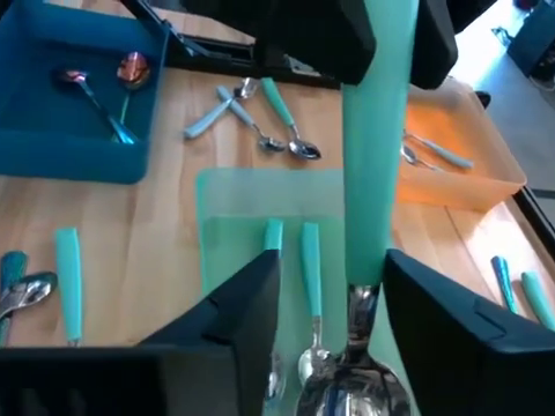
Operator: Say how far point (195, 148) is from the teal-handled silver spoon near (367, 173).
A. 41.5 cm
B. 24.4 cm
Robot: A
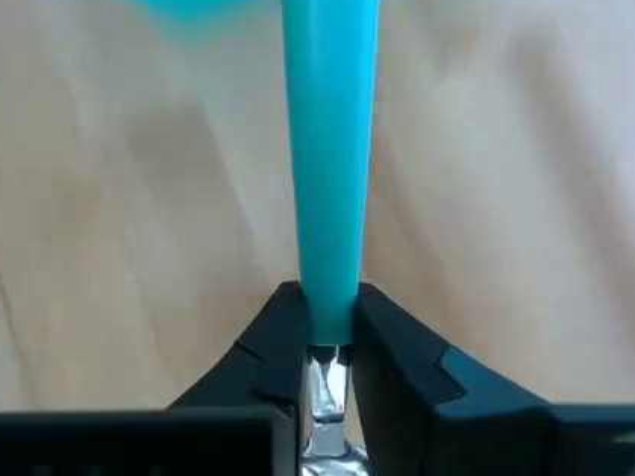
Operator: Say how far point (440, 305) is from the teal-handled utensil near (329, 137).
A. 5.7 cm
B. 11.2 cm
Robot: B
